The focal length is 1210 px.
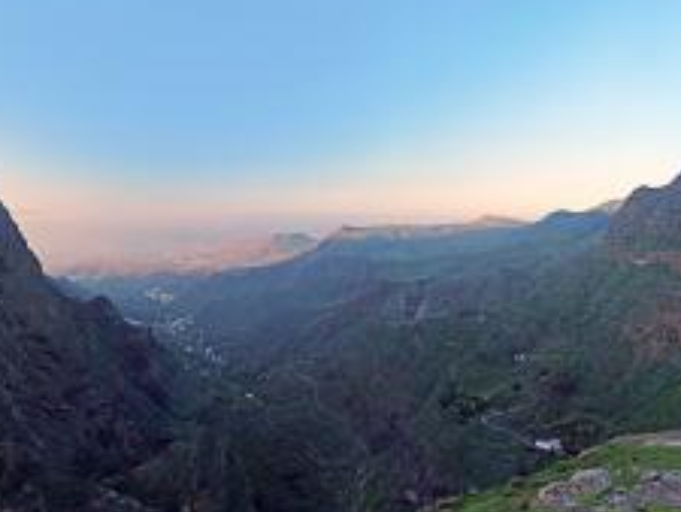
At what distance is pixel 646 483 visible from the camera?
4474cm

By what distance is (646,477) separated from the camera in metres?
46.0

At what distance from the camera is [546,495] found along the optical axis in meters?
43.5

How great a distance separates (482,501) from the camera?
1944 inches
